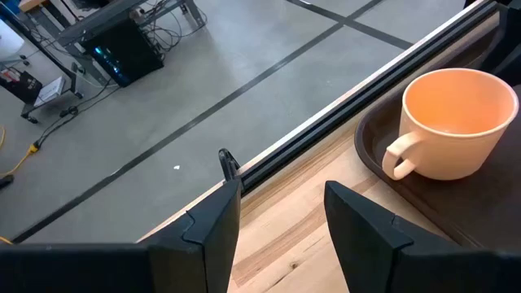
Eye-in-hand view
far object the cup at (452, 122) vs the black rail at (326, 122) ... The black rail
